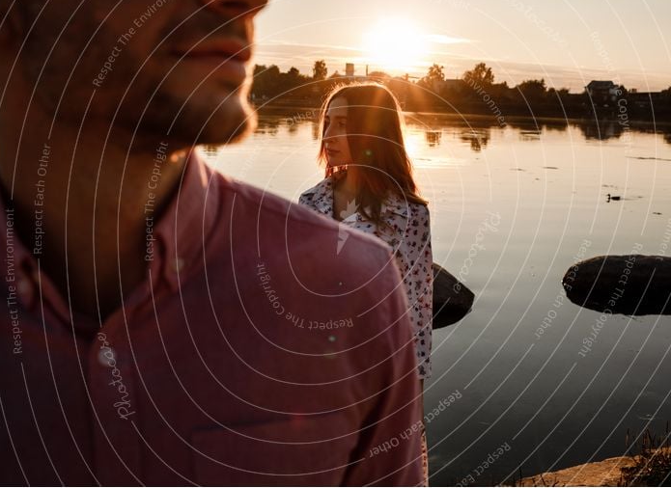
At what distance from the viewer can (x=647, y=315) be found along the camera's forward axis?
903 cm

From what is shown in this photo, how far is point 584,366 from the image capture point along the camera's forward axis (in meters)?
8.19

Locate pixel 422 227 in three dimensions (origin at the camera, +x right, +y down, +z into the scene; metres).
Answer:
(0.36, -0.07, 2.87)

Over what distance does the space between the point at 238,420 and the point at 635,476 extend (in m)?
2.87

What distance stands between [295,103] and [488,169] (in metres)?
15.3

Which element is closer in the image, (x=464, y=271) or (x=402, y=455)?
(x=402, y=455)

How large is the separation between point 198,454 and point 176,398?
107mm

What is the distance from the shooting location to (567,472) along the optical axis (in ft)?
12.6

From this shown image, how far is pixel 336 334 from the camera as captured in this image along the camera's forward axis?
3.63 ft

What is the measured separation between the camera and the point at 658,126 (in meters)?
20.4

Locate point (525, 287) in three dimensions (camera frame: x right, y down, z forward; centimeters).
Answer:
(290, 67, 1069)

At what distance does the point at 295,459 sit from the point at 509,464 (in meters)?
4.76

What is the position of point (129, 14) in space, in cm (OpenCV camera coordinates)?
(-28, -32, 98)

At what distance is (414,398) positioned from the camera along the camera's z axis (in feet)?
3.82

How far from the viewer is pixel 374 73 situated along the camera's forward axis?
2.90 meters

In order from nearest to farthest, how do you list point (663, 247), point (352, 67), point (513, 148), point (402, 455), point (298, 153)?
1. point (402, 455)
2. point (352, 67)
3. point (298, 153)
4. point (663, 247)
5. point (513, 148)

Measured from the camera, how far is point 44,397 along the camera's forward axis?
103cm

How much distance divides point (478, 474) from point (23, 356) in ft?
15.4

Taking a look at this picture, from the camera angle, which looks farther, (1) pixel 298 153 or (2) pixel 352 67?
(1) pixel 298 153

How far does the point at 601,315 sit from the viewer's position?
29.9ft

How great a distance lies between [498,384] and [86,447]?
652 centimetres

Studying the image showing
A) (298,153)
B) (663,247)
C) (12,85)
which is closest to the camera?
(12,85)

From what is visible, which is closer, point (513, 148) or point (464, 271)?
point (464, 271)
